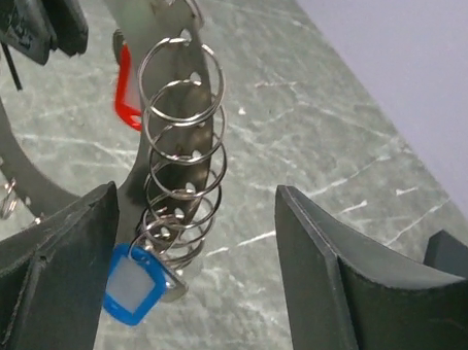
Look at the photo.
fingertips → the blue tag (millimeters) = 32
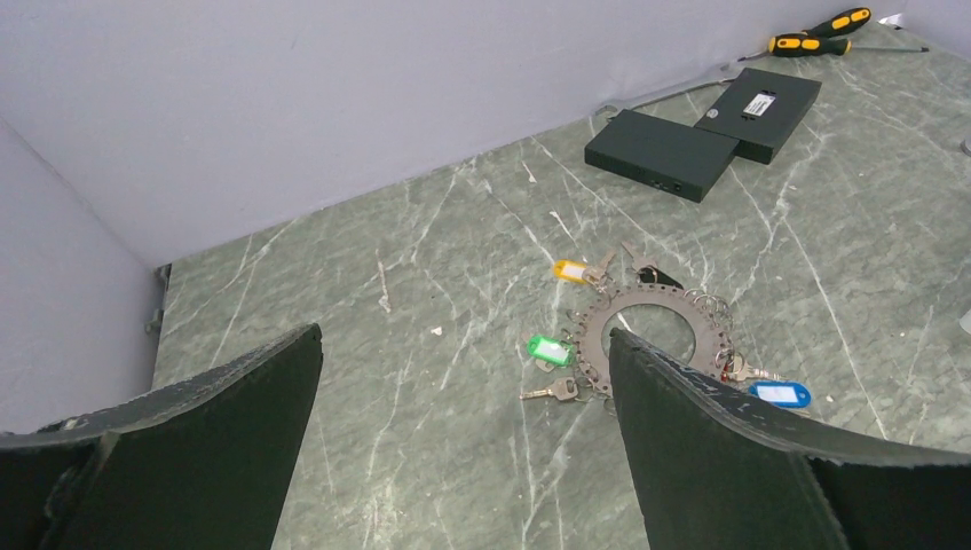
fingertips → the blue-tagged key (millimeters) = 383
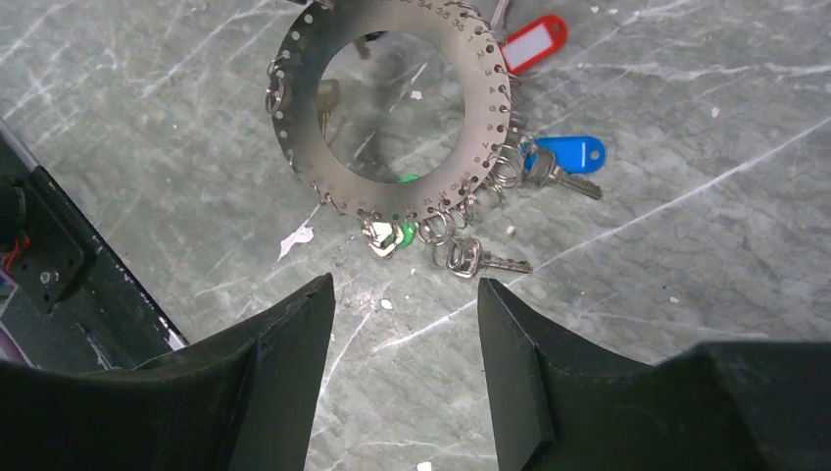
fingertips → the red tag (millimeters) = 191
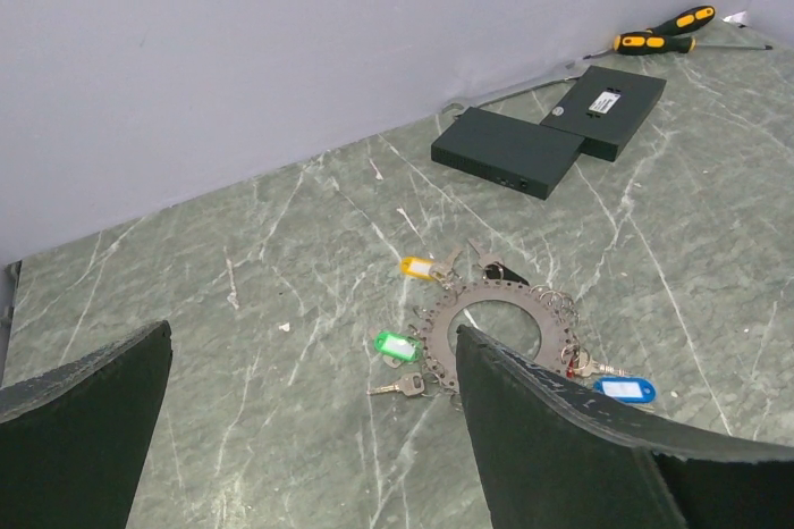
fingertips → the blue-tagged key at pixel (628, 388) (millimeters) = 382
